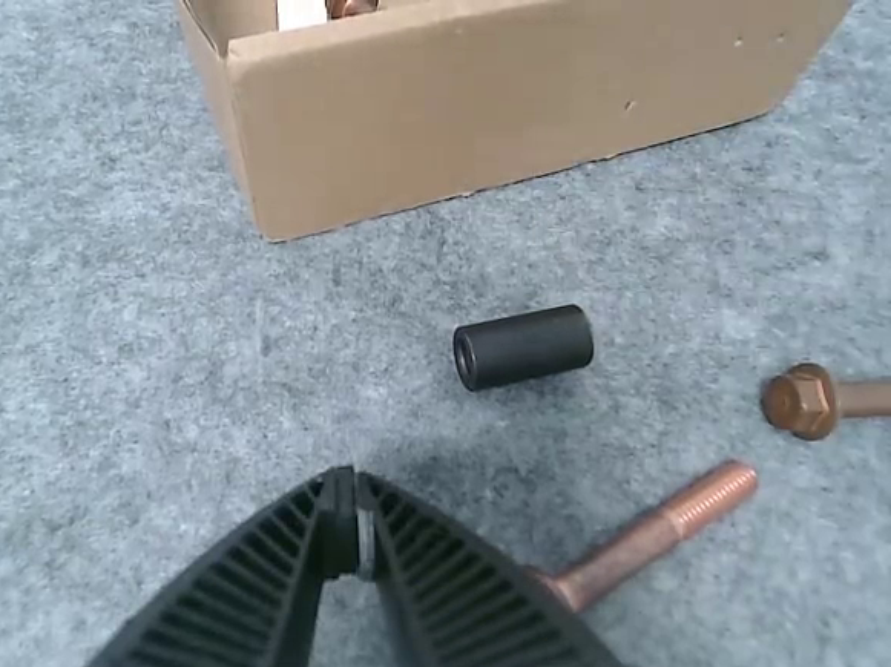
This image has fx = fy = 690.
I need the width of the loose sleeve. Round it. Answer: 2cm
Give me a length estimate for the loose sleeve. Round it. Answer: 4cm
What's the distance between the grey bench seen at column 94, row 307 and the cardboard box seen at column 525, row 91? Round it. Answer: 14cm
